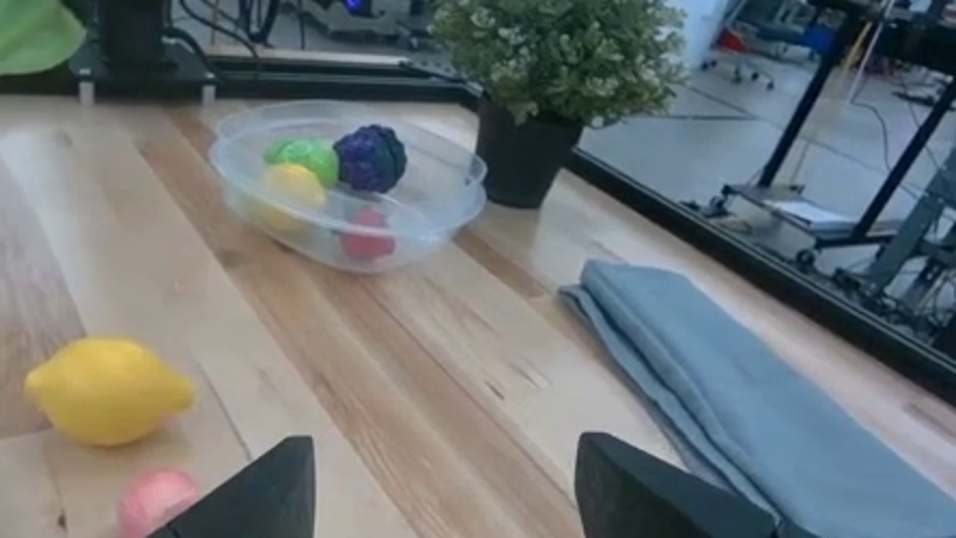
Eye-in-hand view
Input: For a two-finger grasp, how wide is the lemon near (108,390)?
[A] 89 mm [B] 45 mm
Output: B
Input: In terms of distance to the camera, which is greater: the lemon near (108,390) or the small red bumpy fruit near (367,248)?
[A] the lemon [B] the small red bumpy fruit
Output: B
